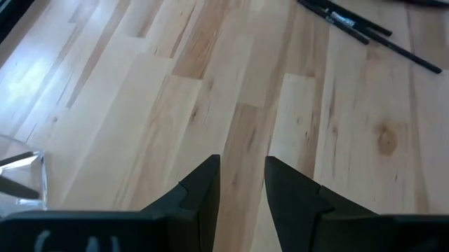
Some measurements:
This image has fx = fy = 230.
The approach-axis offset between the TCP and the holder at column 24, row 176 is 3.6 inches.
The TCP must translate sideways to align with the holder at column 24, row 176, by 8.1 inches to the left.
